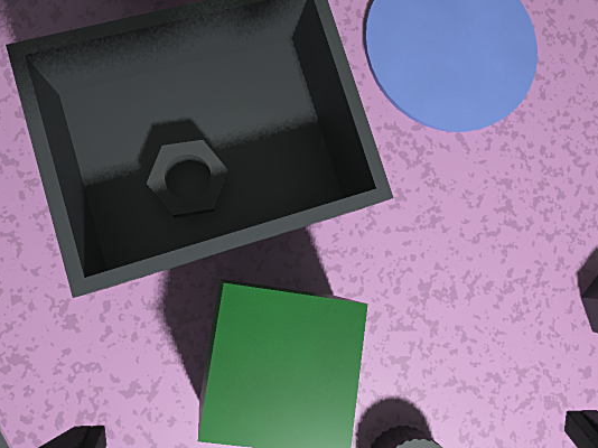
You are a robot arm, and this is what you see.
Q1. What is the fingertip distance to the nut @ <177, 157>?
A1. 171 millimeters

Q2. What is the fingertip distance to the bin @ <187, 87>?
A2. 203 millimeters

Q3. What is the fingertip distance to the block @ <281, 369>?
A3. 111 millimeters

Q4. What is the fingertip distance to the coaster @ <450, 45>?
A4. 242 millimeters

